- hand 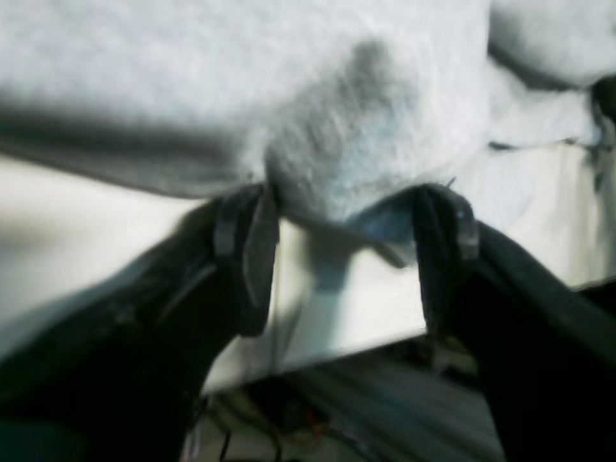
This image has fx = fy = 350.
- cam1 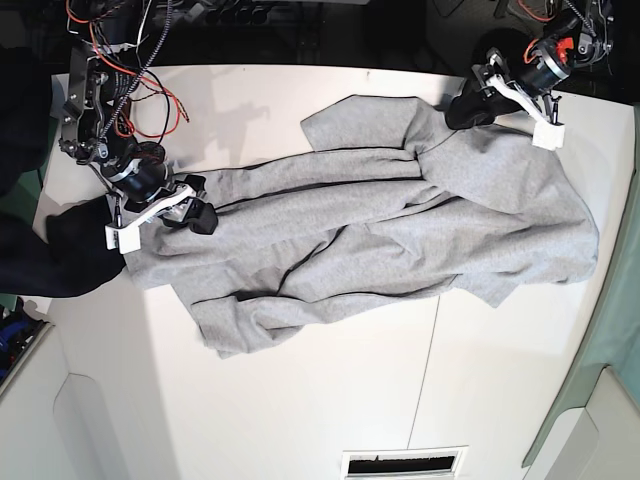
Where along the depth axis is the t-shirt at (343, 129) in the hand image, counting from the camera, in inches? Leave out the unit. 4.2
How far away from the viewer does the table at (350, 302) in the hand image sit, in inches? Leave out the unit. 5.7
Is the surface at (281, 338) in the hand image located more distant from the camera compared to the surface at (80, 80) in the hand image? yes
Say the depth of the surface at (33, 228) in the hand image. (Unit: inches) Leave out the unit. 3.5
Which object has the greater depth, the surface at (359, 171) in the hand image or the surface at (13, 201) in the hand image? surface at (359, 171) in the hand image
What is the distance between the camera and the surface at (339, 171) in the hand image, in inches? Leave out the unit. 4.2
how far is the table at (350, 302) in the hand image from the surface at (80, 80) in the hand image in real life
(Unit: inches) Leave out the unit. 4.4
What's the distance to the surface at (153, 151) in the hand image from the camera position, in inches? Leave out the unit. 3.8
